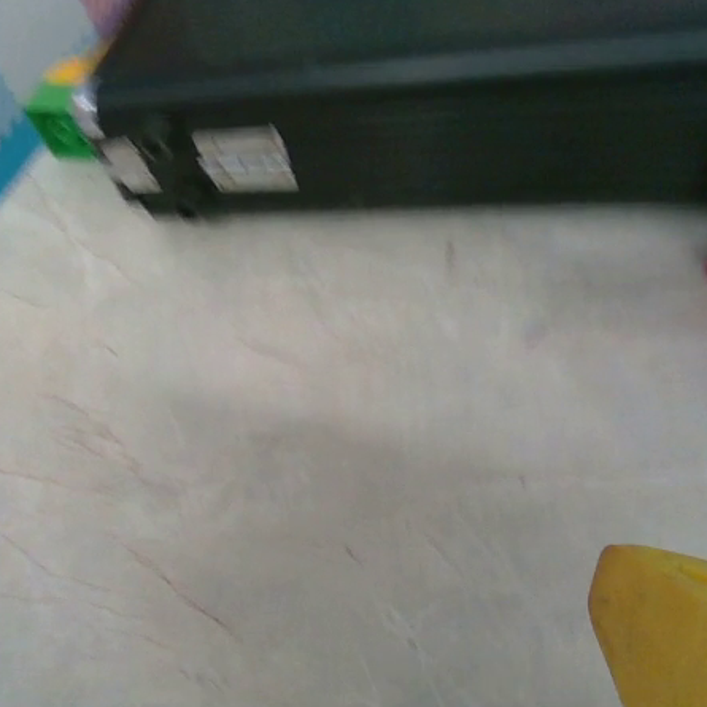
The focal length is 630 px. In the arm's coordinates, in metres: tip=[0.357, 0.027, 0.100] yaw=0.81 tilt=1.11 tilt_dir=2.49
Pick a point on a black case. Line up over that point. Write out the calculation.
Black case: pixel (440, 107)
Spot straight below the gripper: (347, 675)
Offset right in the image ≈ 0.047 m
Offset up in the image ≈ 0.138 m
Image right, in the arm's axes = (cos(yaw), sin(yaw)) = (cos(0.81), sin(0.81)) = (0.689, 0.724)
Image up, in the arm's axes = (-sin(yaw), cos(yaw)) = (-0.724, 0.689)
Move = offset right × image right + offset up × image up = 0.047 × (0.689, 0.724) + 0.138 × (-0.724, 0.689) = (-0.068, 0.129) m
New position = tip + move = (0.357, 0.027) + (-0.068, 0.129) = (0.289, 0.156) m
Distance to move = √((-0.068)² + 0.129²) = 0.146 m
Already lined up (within 0.02 m)? 0.146 ≥ 0.02, so no
